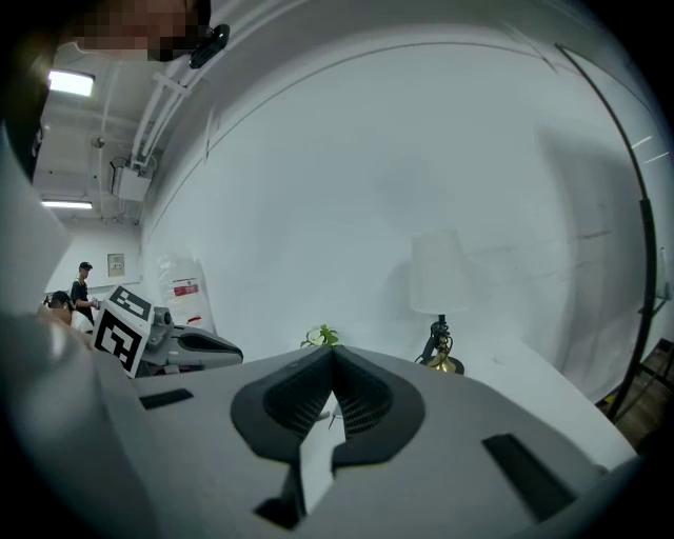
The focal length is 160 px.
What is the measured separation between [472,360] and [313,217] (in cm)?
77.0

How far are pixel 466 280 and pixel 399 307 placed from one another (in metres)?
0.239

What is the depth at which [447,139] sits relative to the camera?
1.303ft

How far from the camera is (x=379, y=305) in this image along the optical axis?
515 millimetres

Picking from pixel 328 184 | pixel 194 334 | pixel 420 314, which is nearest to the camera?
pixel 194 334

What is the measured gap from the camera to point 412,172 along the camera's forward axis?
454 millimetres

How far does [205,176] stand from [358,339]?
1.502 metres

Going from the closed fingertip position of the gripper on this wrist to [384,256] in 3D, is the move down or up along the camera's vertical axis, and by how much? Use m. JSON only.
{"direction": "up", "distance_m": 0.086}

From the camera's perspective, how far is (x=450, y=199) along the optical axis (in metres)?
0.417

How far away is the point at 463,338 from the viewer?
413 mm

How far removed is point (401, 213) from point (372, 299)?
0.300 metres

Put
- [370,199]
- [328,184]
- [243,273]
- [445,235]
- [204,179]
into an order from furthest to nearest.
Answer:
[204,179] > [243,273] > [328,184] > [370,199] > [445,235]

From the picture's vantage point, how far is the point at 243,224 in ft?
2.436

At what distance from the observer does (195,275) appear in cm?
92.1

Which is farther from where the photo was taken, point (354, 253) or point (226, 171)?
point (226, 171)

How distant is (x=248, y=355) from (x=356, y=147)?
1168 millimetres

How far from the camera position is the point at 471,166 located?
14.92 inches

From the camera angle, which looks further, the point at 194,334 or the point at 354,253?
the point at 354,253

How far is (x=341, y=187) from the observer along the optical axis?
545mm

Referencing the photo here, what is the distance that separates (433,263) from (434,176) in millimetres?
328

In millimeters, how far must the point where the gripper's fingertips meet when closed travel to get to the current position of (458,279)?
317

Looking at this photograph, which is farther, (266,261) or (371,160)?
(266,261)

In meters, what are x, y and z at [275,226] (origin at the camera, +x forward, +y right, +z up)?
(0.661, -0.269, 0.174)

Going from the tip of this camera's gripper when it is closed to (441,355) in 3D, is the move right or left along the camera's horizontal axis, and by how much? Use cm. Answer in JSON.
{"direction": "right", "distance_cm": 28.4}

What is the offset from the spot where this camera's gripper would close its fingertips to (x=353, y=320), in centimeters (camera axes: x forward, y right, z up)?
(44.4, 6.6, -14.0)

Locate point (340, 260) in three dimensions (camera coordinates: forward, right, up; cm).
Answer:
(55.9, 1.3, 2.1)

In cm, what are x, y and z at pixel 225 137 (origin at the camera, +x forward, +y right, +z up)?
(83.8, -81.8, 95.4)
